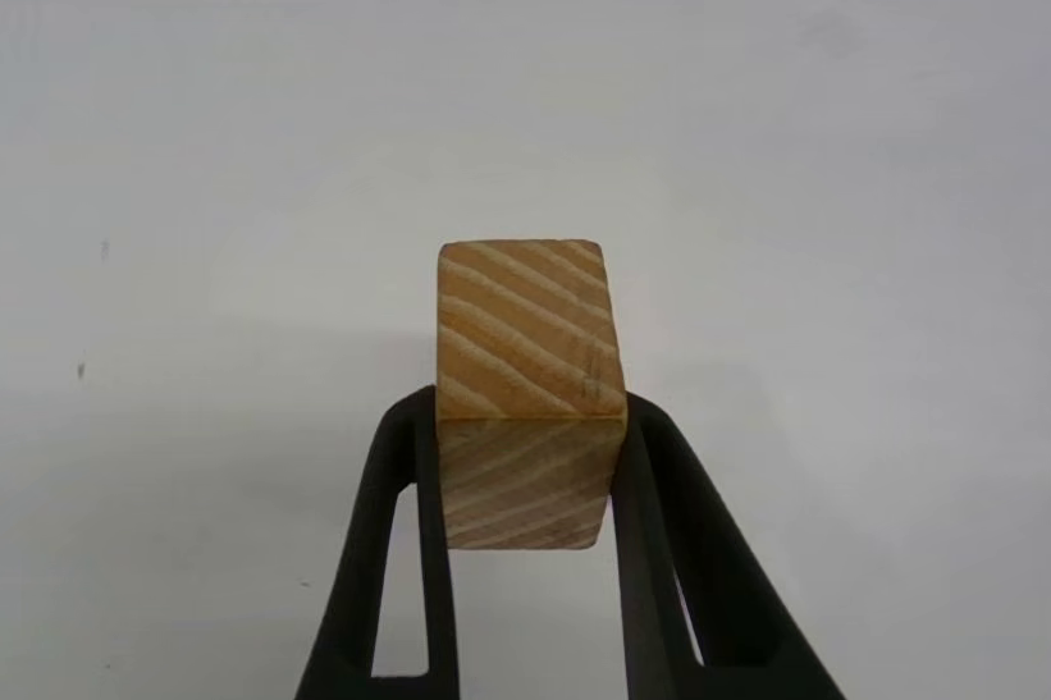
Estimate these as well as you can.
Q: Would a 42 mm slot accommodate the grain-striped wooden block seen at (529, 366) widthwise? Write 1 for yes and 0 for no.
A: 1
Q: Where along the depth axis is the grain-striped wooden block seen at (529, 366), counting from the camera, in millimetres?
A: Approx. 119 mm
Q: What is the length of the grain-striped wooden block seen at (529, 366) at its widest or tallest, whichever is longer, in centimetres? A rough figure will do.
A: Approx. 5 cm
